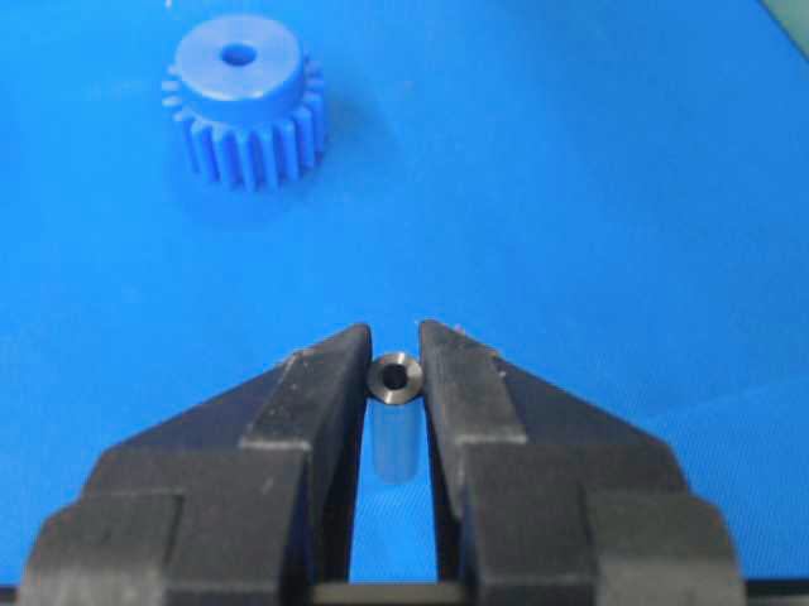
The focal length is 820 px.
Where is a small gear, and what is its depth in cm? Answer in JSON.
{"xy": [243, 89], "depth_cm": 30.4}
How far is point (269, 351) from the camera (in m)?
0.287
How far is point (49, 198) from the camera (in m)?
0.325
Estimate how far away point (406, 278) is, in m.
0.306
